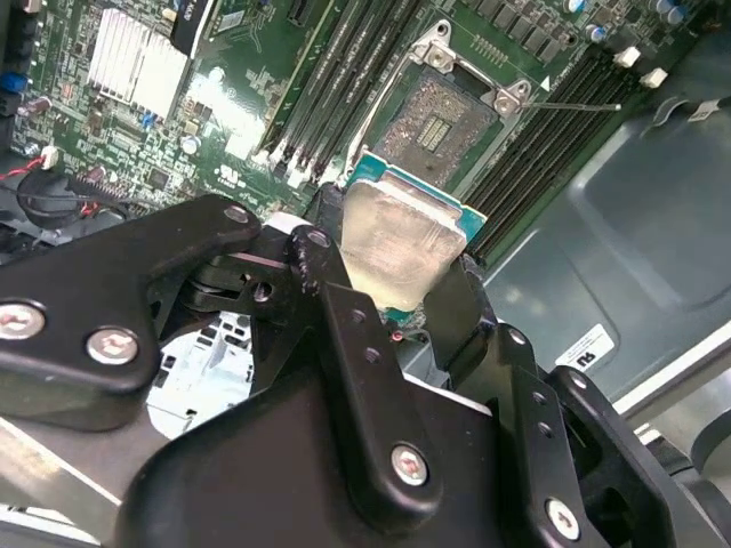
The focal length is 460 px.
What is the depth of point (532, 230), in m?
0.296
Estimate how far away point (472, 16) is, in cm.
23.2
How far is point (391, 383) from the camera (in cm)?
7.5
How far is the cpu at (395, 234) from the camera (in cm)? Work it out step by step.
Actual span ≈ 4.3 cm
Endpoints: (344, 196), (444, 272)
Span in pixels = √((444 − 344)² + (272 − 196)²) = 126 px
Distance from the camera = focal length × actual span ÷ span in pixels = 460 × 4.3 ÷ 126 = 15.7 cm
